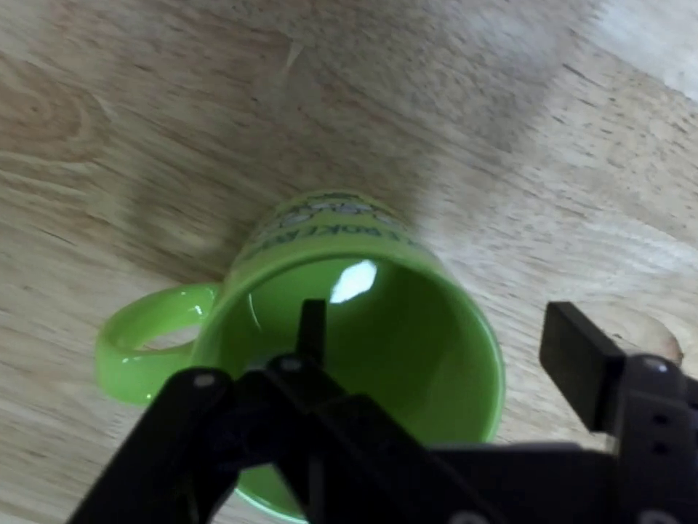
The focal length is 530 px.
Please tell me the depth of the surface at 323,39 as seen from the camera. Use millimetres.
204 millimetres

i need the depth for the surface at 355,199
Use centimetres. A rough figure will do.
20 centimetres

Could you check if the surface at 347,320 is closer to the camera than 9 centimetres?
no

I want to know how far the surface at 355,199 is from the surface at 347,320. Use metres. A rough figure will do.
0.06 metres

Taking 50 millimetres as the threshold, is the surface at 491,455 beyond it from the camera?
yes

